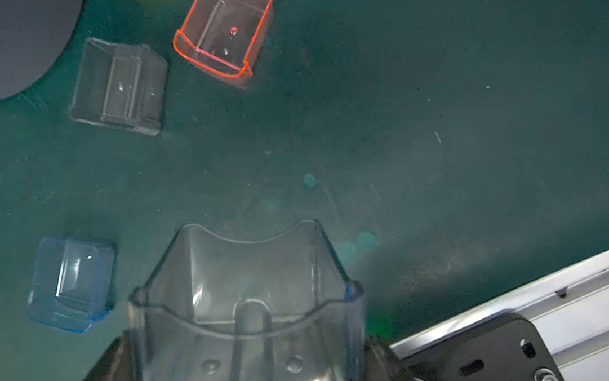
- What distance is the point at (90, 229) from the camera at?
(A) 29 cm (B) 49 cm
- (A)
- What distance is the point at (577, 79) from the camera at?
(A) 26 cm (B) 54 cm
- (A)
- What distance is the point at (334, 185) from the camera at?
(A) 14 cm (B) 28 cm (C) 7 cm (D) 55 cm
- (B)
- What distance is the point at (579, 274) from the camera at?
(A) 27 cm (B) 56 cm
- (A)
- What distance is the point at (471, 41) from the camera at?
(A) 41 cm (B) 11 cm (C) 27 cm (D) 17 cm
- (C)
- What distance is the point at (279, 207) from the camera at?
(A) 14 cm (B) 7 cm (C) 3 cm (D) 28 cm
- (D)
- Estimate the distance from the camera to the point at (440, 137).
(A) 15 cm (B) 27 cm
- (B)
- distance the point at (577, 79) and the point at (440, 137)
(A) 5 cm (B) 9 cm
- (B)
